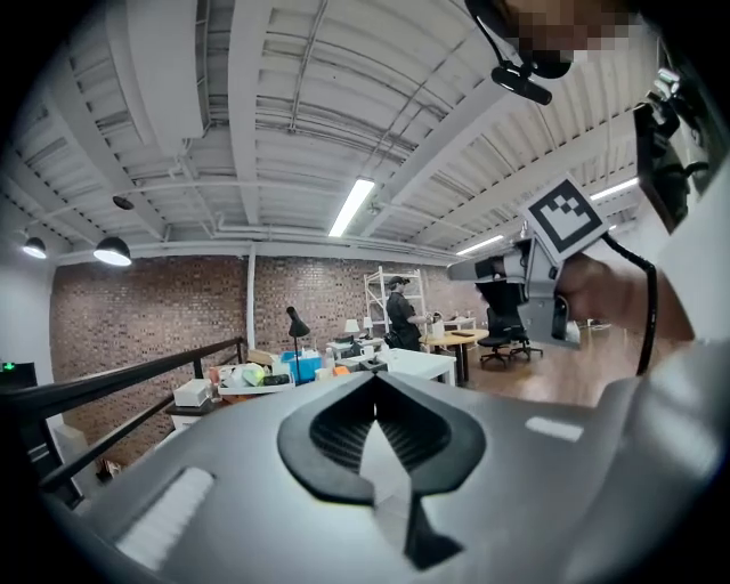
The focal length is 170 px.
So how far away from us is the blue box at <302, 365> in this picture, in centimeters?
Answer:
107.2 cm
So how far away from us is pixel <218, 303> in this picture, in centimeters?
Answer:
229.8 cm
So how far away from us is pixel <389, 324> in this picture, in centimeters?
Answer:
289.6 cm
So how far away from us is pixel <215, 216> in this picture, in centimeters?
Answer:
207.4 cm
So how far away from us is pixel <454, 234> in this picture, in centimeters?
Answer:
417.1 cm
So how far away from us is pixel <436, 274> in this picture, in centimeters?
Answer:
461.4 cm
